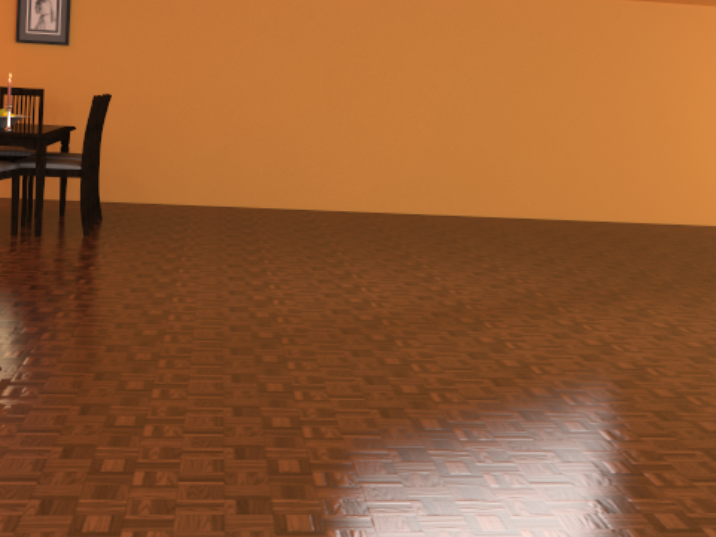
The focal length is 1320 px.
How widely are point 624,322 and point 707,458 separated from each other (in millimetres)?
2110

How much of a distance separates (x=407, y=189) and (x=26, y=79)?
285 centimetres

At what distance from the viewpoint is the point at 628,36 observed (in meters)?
9.91

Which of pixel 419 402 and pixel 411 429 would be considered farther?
pixel 419 402

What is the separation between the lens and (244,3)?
9585mm

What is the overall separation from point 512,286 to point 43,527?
12.9 feet

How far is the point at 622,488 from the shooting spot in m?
3.24

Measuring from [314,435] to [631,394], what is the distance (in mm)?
1175

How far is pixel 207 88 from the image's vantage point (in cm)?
965

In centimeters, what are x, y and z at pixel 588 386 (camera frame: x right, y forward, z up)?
(76, 435, -39)

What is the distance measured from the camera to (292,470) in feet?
10.8

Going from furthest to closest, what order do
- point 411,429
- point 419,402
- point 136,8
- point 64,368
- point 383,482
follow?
point 136,8
point 64,368
point 419,402
point 411,429
point 383,482

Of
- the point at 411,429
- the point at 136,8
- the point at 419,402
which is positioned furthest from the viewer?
the point at 136,8

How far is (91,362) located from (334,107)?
5604mm

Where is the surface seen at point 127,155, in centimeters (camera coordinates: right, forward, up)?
(-166, 966, 82)

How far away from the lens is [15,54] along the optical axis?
9.48m

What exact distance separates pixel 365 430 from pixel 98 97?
14.5ft

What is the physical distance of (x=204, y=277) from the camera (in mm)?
6326

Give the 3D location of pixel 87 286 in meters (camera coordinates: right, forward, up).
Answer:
(-1.18, 5.91, -0.07)

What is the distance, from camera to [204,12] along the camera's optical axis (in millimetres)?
9571

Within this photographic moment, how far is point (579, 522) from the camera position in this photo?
2972 millimetres

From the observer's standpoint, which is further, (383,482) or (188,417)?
(188,417)
